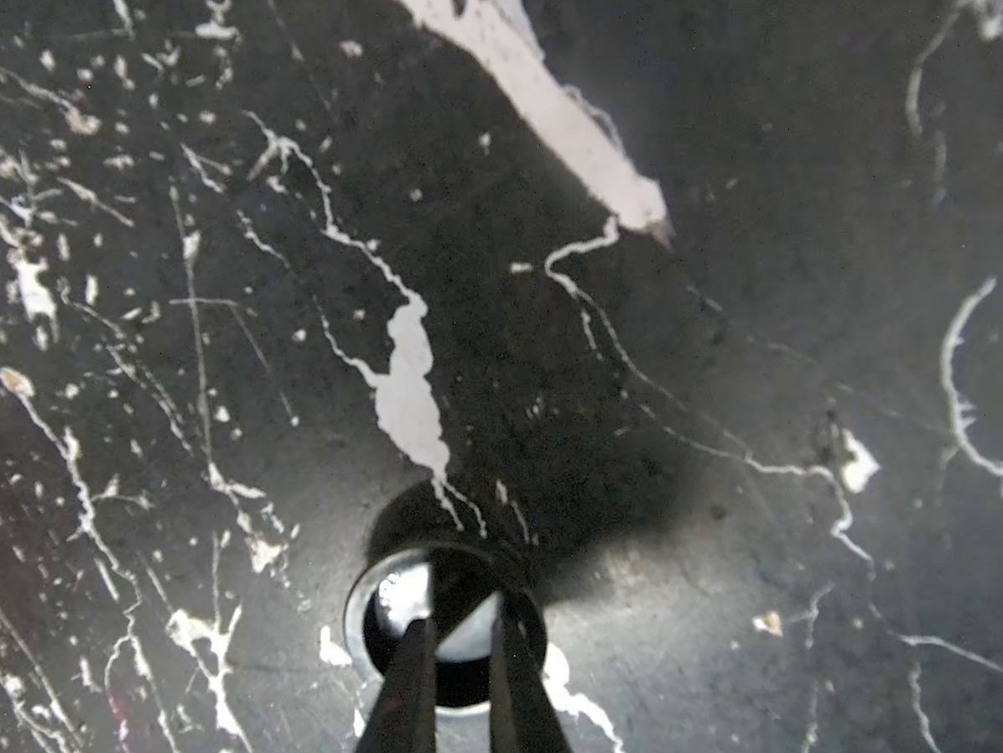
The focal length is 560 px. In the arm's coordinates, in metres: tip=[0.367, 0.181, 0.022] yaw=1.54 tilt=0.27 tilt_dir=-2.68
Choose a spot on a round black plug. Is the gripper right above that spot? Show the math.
Round black plug: at (381, 600)
Where the gripper would land: (474, 615)
Gap right in the picture ≈ -0.017 m
Gap up in the picture ≈ 0.000 m
Picture right, in the arm's axes = (cos(yaw), sin(yaw)) = (cos(1.54), sin(1.54)) = (0.031, 1.000)
Picture up, in the arm's axes = (-sin(yaw), cos(yaw)) = (-1.000, 0.031)
Move = gap right × picture right + gap up × picture up = -0.017 × (0.031, 1.000) + 0.000 × (-1.000, 0.031) = (-0.001, -0.017) m
New position = tip + move = (0.367, 0.181) + (-0.001, -0.017) = (0.366, 0.164) m
Distance to move = √((-0.001)² + (-0.017)²) = 0.017 m
Lined up (within 0.02 m)? 0.017 < 0.02, so yes
